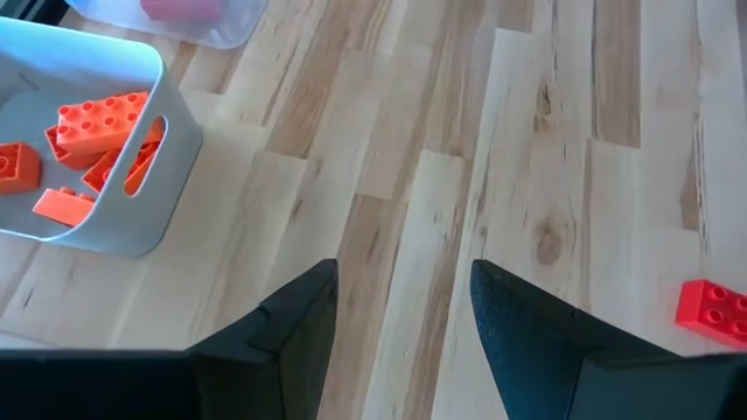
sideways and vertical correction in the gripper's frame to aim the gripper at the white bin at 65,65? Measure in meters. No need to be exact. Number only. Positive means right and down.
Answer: (-0.25, -0.06)
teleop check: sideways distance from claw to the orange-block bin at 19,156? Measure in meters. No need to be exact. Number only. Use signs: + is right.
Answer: -0.28
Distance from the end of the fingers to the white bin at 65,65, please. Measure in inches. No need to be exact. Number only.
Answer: 13
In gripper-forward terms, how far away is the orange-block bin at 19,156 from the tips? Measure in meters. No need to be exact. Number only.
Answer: 0.18
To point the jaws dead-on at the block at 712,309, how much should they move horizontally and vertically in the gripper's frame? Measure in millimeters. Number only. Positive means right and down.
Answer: (209, 87)
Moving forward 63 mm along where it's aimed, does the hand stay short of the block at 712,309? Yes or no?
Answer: yes
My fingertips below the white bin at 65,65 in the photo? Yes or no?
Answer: yes
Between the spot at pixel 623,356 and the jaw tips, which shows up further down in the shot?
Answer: the spot at pixel 623,356
